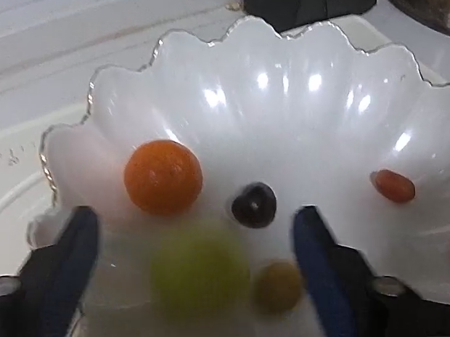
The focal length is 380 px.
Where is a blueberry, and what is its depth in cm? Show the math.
Position in the image: (253, 207)
Opposite edges: (241, 223), (271, 190)
Size in the image = √((271 - 241)² + (223 - 190)²) = 45 px
True size ≈ 2.6 cm
Depth = focal length · true size / size in the image = 380 · 2.6 / 45 = 22.0 cm
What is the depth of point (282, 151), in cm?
27.4
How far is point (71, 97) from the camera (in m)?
0.34
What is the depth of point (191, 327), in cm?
16.7
